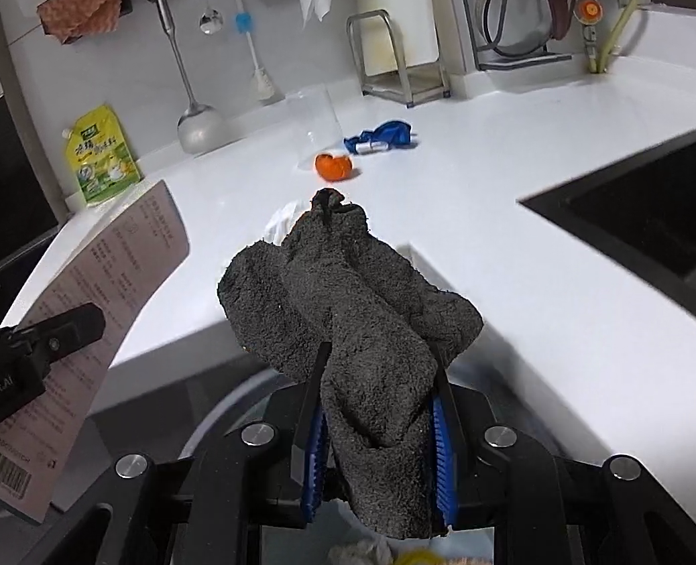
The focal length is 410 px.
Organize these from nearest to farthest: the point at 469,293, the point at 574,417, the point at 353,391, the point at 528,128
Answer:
1. the point at 353,391
2. the point at 574,417
3. the point at 469,293
4. the point at 528,128

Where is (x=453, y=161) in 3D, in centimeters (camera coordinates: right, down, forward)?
(10.7, -12.3, 39.8)

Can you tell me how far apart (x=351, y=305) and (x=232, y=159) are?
591 mm

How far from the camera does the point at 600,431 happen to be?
0.470ft

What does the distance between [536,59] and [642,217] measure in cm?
33.9

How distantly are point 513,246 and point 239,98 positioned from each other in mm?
664

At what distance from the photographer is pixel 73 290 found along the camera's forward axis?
16.6 cm

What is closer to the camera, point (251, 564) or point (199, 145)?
point (251, 564)

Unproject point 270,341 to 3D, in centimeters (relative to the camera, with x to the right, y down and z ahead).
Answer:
(-2.6, 2.0, 13.8)

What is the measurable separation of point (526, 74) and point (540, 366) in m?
0.59

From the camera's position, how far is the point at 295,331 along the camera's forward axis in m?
0.14

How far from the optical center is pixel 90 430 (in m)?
0.30

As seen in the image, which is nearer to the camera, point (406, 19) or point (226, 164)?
point (406, 19)

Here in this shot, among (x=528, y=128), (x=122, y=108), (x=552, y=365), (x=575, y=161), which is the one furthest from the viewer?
(x=122, y=108)

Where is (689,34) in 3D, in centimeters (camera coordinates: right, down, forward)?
(53.8, -39.2, 39.2)

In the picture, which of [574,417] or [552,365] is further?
[552,365]

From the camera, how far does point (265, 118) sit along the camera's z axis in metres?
0.76

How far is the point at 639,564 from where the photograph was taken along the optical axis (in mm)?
39

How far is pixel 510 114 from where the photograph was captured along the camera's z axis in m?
0.49

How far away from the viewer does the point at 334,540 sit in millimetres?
392

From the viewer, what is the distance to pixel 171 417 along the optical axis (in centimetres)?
31.8

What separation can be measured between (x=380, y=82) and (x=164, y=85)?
41.9 cm

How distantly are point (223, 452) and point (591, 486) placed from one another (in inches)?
2.85
